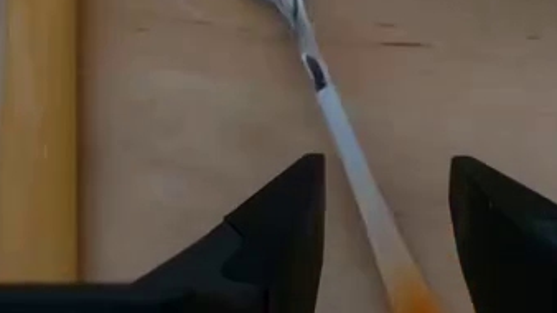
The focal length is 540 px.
**Splitting the photo into two halves along a vertical line through the gripper, is the spoon @ [37, 86] found in the left or right part?
[A] left
[B] right**
A

**To tow the spoon @ [37, 86] closer to the centre of the photo, which side of it should the rope be tied to, left or right?
[A] right
[B] left**
A

